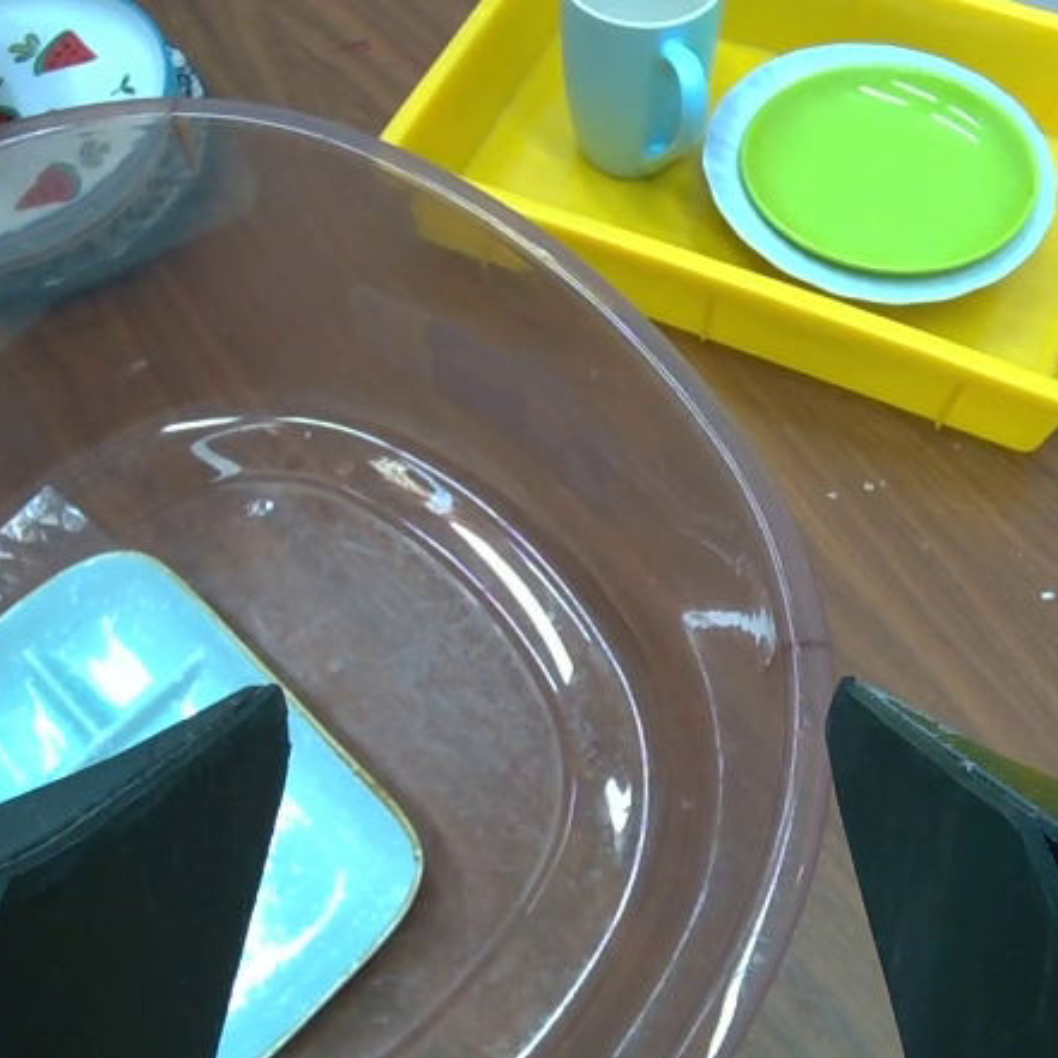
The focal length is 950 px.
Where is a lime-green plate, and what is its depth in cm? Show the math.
Pixel: (884, 166)
Edges: (742, 170), (1037, 170)
Size in pixels = 1037 - 742 = 295 px
Real size ≈ 15.0 cm
Depth = focal length · real size / size in pixels = 950 · 15.0 / 295 = 48.3 cm
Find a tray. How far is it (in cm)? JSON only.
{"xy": [958, 373], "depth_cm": 41.7}
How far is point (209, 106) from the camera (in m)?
0.34
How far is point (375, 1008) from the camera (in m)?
0.37
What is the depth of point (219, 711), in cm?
13.0
